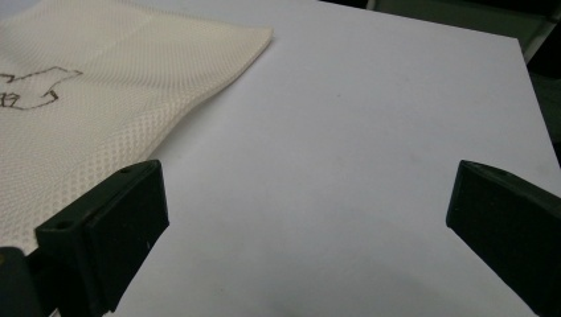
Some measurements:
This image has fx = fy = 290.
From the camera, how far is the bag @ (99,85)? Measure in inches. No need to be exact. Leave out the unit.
10
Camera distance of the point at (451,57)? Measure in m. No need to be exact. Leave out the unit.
0.32
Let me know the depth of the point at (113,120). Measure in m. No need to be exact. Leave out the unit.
0.22
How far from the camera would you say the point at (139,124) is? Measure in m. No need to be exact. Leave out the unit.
0.20
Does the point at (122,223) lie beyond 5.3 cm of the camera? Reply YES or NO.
YES.
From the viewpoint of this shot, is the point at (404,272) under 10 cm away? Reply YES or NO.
NO.
